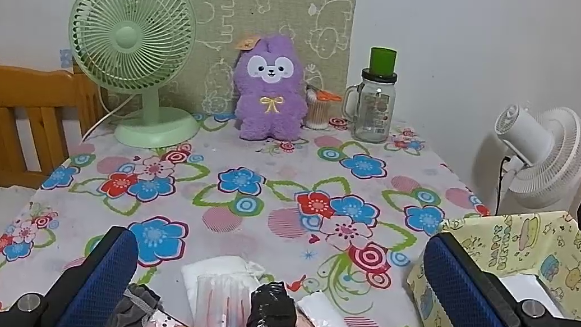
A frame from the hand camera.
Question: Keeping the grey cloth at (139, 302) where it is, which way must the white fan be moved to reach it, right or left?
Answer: Left

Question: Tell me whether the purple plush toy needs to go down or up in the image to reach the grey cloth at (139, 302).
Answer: Down

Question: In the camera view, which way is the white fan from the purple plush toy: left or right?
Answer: Right

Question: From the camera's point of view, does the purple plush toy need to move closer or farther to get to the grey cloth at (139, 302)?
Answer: Closer

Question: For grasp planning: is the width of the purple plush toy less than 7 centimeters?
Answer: No

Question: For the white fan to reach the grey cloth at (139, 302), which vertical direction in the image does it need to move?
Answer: Down

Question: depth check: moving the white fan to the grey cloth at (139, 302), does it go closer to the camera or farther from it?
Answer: Closer

